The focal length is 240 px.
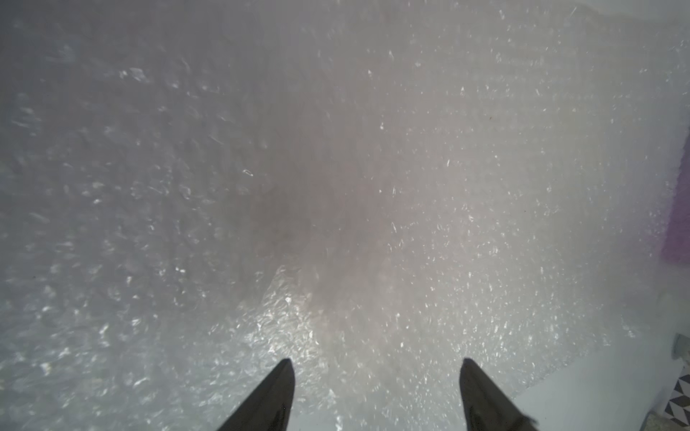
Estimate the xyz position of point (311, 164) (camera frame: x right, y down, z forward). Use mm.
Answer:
(-22, -28, 127)

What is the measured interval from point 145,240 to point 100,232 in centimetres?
1.5

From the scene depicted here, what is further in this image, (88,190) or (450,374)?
(450,374)

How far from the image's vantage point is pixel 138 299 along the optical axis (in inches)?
4.22

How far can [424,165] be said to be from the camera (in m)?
0.153

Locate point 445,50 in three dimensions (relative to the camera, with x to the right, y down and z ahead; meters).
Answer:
(0.055, -0.097, 0.145)

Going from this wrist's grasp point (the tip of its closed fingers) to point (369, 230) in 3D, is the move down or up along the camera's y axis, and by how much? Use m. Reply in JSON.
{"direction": "up", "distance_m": 0.045}

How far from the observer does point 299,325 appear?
0.461ft

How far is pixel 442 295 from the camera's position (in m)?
0.180

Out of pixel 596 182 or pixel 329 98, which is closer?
pixel 329 98

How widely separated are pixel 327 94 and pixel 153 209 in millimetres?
94

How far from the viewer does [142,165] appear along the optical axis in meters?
0.100

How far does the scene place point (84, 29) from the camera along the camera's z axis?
0.286ft

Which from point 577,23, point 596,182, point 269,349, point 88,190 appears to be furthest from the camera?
point 596,182

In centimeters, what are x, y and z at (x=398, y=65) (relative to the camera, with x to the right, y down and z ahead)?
(2.6, -8.2, 13.6)

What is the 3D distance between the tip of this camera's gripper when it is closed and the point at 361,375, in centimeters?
8.5

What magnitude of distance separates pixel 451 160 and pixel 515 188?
69mm

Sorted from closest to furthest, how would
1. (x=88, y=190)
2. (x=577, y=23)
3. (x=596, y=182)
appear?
1. (x=88, y=190)
2. (x=577, y=23)
3. (x=596, y=182)

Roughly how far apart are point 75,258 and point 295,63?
0.121 metres

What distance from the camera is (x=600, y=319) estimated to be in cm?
28.8

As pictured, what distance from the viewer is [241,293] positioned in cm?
12.4

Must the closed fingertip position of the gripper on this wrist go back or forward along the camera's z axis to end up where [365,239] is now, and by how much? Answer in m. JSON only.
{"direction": "forward", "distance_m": 0.052}

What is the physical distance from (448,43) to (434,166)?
6.8 cm

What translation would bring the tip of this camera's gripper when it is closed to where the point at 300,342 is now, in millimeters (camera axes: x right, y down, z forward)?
(-31, 17, 47)

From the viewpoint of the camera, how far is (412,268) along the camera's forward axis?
0.541ft

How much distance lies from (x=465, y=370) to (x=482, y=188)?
0.419ft

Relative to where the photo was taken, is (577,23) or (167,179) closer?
(167,179)
